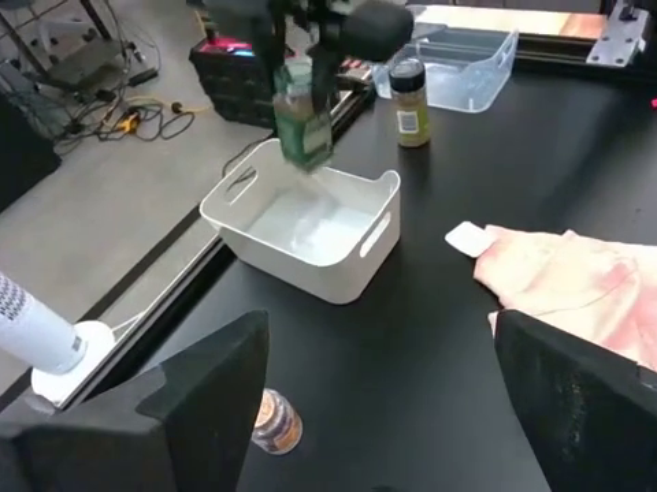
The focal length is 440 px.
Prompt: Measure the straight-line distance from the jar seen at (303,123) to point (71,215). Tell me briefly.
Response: Close to 2.1 m.

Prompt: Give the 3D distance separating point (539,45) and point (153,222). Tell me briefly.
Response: The distance is about 1.7 m.

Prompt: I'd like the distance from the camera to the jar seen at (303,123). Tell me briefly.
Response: Around 0.4 m.

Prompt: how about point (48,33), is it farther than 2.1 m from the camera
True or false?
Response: True.

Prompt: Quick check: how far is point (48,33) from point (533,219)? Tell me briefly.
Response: 4.2 m or so.

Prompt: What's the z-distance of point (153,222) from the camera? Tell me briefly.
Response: 2.0 m or so.

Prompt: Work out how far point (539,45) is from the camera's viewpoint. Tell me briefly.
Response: It's roughly 0.7 m from the lens.

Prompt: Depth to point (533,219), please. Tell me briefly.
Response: Roughly 0.5 m.

